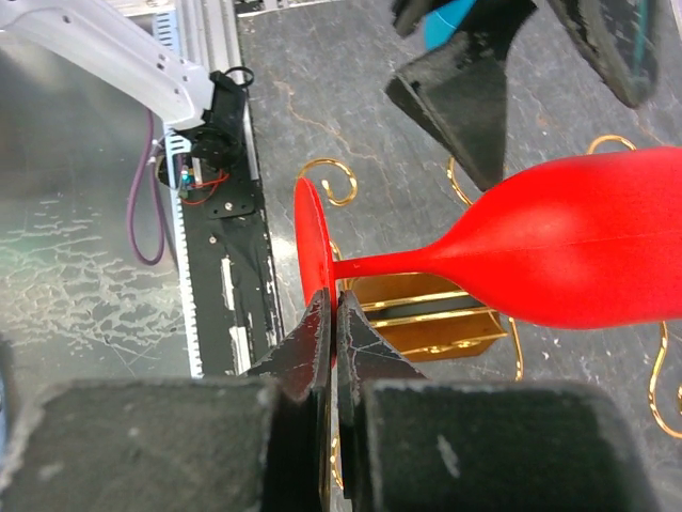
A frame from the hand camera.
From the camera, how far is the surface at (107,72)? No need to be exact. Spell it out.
Thirty-eight centimetres
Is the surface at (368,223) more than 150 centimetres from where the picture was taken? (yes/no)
No
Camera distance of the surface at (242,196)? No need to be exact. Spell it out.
Fifty-nine centimetres
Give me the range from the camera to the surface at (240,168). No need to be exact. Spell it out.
Sixty centimetres
